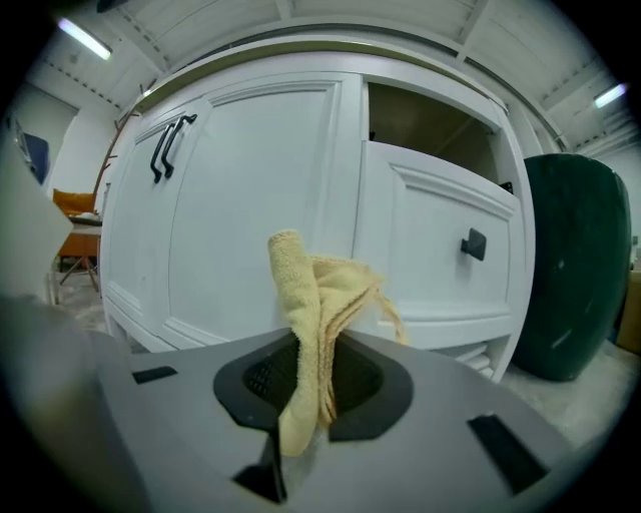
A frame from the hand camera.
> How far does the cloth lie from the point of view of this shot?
94 mm
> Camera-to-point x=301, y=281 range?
96 mm
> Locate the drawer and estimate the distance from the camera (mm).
x=441, y=262, 140 mm
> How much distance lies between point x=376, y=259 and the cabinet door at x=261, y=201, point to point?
134 mm
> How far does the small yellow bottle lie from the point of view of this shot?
can't see any small yellow bottle
